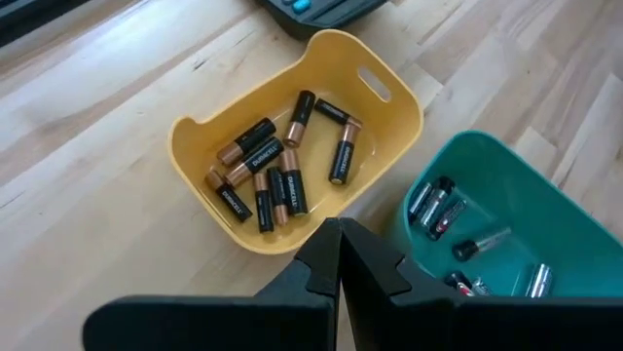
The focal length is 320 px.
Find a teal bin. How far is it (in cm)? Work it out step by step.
Position in the image: (559, 239)
Edge pixels: (483, 281), (558, 190)
Size in pixels = sqrt((558 - 483)**2 + (281 - 190)**2) = 118 px
True size ~ 8.7 cm
Distance = focal length * true size / size in pixels = 320 * 8.7 / 118 = 23.6 cm
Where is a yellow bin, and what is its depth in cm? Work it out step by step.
Position in the image: (325, 71)
Edge pixels: (257, 87), (351, 202)
Size in pixels = sqrt((351 - 257)**2 + (202 - 87)**2) = 149 px
True size ~ 11.1 cm
Distance = focal length * true size / size in pixels = 320 * 11.1 / 149 = 23.8 cm
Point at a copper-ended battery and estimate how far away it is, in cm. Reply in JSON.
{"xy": [343, 159], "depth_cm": 24.5}
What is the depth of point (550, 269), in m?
0.252
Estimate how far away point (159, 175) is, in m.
0.231
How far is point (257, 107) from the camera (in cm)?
23.9
